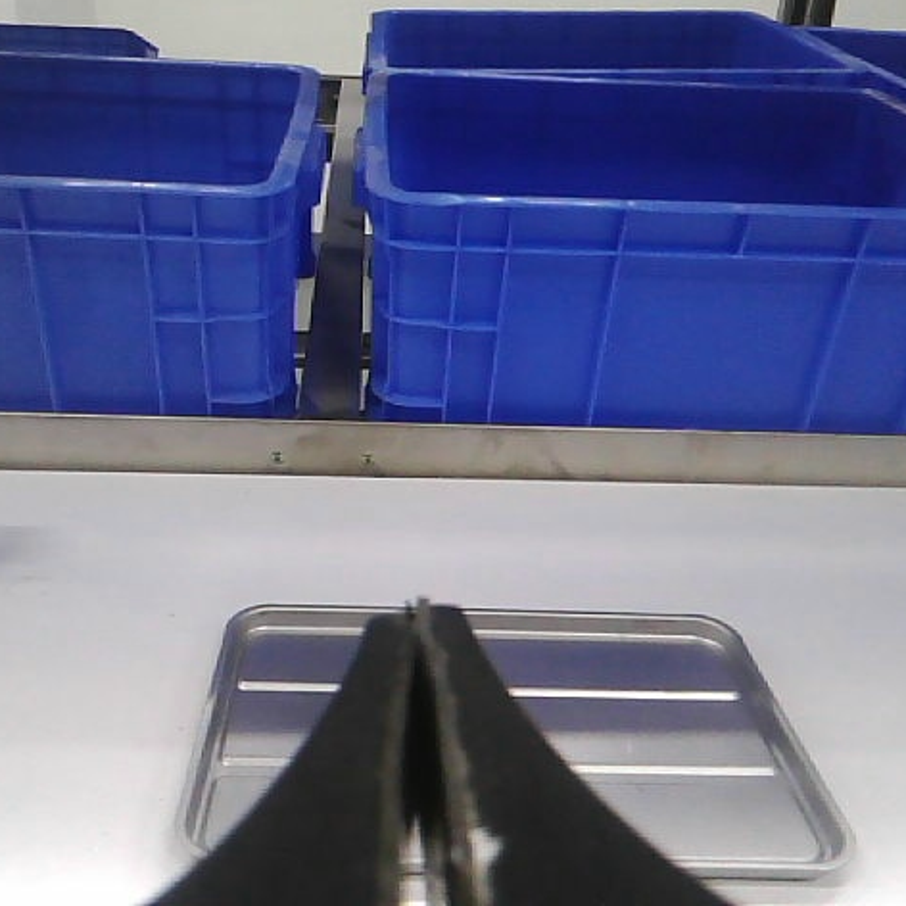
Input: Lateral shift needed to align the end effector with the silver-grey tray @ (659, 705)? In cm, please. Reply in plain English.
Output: The lateral move that lines the hand up with the silver-grey tray is 10.6 centimeters to the right.
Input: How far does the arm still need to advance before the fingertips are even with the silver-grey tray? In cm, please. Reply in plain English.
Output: Along where the gripper points, the separation between its tips and the silver-grey tray is 24.1 centimeters.
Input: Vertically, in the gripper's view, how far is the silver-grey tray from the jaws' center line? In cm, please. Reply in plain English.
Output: In the eye-in-hand camera, the up/down gap between the gripper's aim and the silver-grey tray is 18.4 centimeters down.
